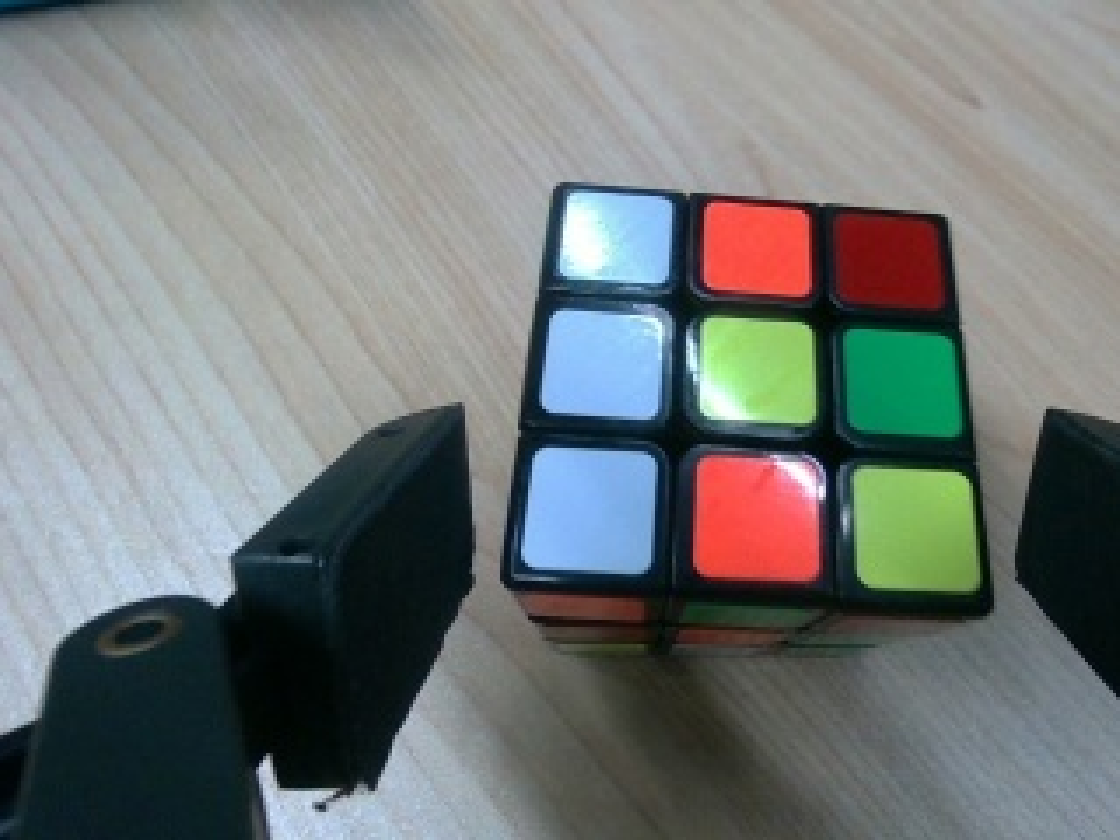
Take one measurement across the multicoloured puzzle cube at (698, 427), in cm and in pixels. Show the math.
Real size: about 5.4 cm
Edge pixels: (524, 413), (971, 450)
Apparent size = sqrt((971 - 524)^2 + (450 - 413)^2) = 449 px
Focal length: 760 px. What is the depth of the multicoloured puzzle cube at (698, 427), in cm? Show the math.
Depth = focal length * real size / apparent size = 760 * 5.4 / 449 = 9.1 cm
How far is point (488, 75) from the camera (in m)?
0.18
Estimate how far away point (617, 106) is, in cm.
18.3
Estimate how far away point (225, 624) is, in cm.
6.3
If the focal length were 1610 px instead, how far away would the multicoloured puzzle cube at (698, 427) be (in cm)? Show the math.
Depth = focal length * real size / apparent size = 1610 * 5.4 / 449 = 19.4 cm
